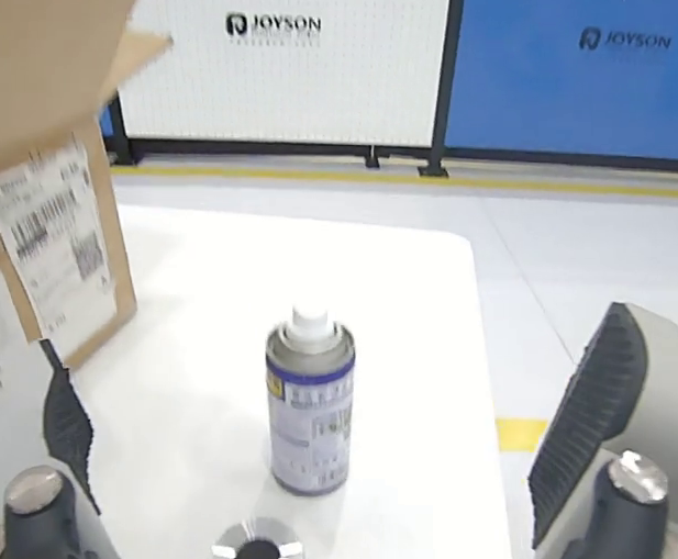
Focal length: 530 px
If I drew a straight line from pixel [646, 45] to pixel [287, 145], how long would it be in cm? 162
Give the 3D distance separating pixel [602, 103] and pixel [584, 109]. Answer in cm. 8
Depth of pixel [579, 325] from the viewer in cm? 147
